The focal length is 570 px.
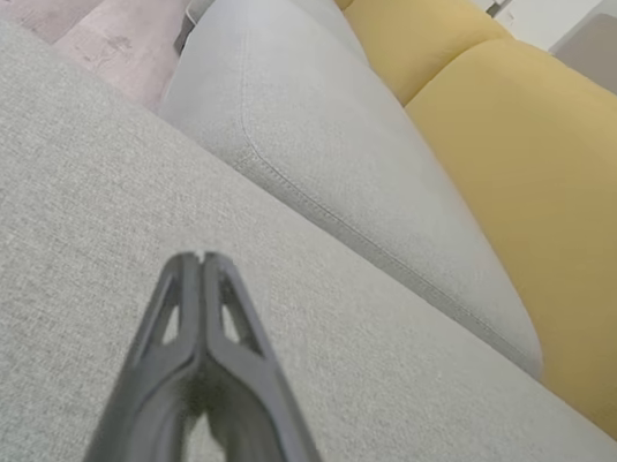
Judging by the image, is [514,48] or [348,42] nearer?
[514,48]

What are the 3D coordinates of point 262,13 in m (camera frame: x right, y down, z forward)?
(-0.096, -0.451, 1.160)

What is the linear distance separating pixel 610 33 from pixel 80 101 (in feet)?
5.963

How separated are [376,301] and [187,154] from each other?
0.167 metres

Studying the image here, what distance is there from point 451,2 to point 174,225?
1.908 m

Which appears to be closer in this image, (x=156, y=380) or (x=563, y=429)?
(x=156, y=380)

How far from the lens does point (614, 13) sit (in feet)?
6.165

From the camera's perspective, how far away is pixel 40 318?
181 mm

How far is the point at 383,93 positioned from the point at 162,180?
1.135 meters

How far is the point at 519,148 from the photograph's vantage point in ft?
4.062

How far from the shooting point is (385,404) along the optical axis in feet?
1.004

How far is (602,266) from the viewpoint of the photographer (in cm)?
92.1

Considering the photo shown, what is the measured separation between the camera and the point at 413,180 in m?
0.854

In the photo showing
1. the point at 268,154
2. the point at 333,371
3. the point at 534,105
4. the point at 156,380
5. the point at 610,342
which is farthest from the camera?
the point at 534,105

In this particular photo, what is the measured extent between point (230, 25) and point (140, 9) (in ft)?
2.874

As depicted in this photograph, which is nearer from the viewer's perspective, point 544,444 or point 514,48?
point 544,444

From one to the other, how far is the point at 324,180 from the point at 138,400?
0.588 m

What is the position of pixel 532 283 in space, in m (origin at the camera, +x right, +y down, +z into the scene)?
(0.353, 0.085, 0.992)

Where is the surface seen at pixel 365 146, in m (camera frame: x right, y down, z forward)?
(0.073, -0.115, 0.795)

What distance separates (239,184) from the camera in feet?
1.314

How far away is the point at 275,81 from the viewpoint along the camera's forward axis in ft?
2.607

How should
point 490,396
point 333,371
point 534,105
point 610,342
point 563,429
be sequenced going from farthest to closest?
point 534,105 → point 610,342 → point 563,429 → point 490,396 → point 333,371

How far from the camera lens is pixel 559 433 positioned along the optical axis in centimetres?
49.3
